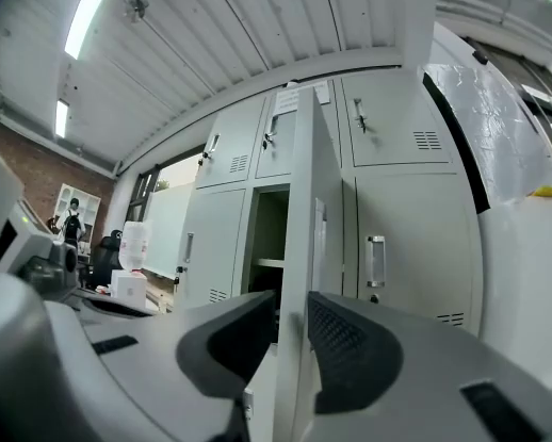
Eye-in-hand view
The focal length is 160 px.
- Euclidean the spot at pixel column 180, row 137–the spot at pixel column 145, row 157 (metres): 1.2
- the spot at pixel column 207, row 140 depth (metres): 2.1
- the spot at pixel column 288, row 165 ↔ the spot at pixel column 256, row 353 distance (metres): 0.5
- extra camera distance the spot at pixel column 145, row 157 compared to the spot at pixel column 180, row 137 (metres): 0.5
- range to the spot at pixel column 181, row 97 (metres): 1.6
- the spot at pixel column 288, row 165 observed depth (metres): 0.5
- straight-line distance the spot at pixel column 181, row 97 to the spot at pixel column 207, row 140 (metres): 0.7
